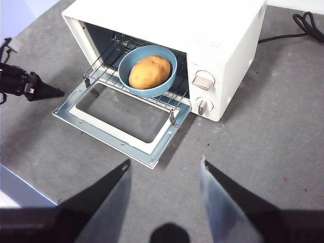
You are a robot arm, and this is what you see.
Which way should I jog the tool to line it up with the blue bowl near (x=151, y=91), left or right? left
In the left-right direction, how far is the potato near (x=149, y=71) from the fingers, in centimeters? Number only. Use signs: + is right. -3.1
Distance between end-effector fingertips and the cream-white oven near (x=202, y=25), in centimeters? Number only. 32.0
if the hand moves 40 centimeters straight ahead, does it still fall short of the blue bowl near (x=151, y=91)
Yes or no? No.
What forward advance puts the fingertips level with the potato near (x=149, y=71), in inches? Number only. 13.0
